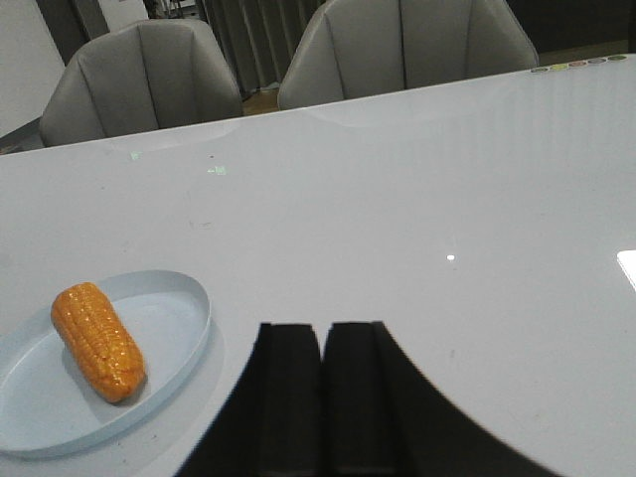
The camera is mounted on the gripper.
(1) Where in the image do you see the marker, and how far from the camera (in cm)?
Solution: I'd need a view that shows the marker, and this one doesn't.
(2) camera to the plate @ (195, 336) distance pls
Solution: 39.0 cm
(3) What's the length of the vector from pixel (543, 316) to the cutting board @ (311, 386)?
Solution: I can't answer that: there isn't a cutting board in the photo.
